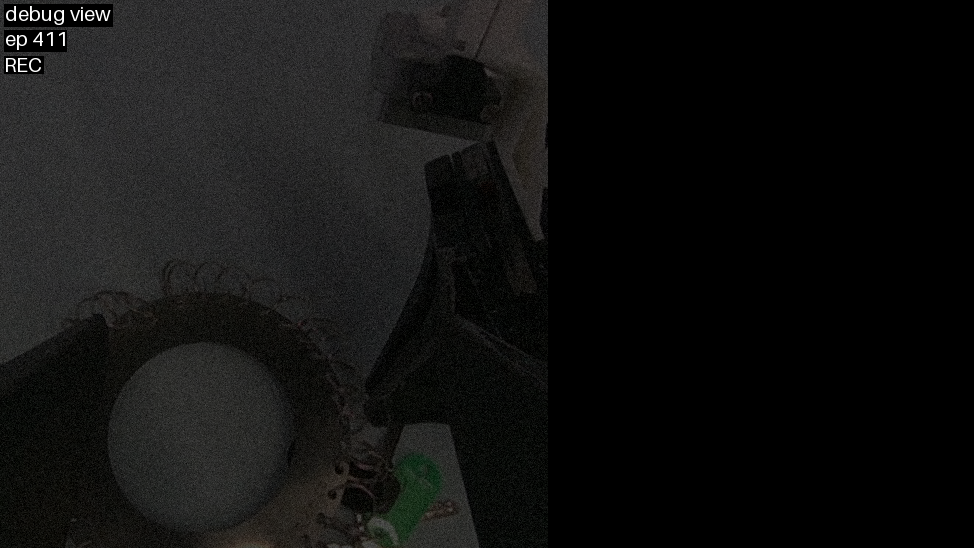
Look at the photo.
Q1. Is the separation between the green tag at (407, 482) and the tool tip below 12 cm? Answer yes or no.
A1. No

